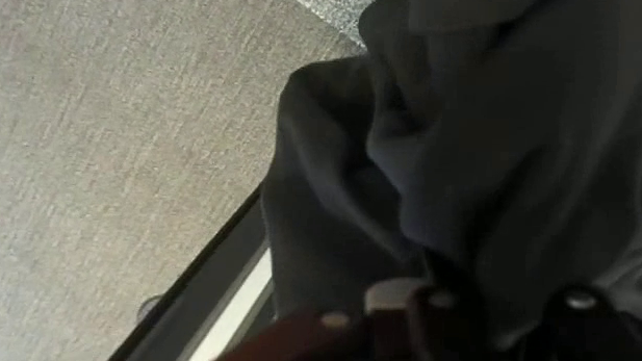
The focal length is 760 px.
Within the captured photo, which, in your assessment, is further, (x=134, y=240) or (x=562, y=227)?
(x=134, y=240)

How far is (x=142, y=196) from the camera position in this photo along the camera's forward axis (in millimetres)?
1844

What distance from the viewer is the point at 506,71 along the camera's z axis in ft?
0.450

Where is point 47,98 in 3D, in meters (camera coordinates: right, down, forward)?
(-0.645, -0.195, 1.805)

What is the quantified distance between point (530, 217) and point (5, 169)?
1.981 metres

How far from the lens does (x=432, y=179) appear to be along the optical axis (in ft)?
0.450

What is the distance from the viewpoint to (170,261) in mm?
1905

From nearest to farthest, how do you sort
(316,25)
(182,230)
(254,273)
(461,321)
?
(461,321)
(254,273)
(316,25)
(182,230)

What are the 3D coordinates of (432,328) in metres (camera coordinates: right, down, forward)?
(0.017, 0.023, 0.119)

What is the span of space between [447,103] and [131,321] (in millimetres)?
1999

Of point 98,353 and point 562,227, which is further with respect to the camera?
point 98,353

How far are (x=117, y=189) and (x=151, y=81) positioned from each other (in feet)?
1.019

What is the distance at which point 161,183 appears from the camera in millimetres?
1813

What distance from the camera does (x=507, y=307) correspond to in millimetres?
134

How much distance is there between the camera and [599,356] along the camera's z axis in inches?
4.27

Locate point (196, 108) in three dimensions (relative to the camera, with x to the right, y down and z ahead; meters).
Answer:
(-0.278, -0.160, 1.699)

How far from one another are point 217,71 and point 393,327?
5.119 ft

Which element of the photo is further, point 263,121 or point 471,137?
point 263,121

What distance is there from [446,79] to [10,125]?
189.8 centimetres

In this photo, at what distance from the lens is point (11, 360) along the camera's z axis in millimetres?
2228

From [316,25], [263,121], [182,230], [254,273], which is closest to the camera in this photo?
[254,273]

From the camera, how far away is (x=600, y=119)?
13.4 cm

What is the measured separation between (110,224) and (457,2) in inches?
73.11
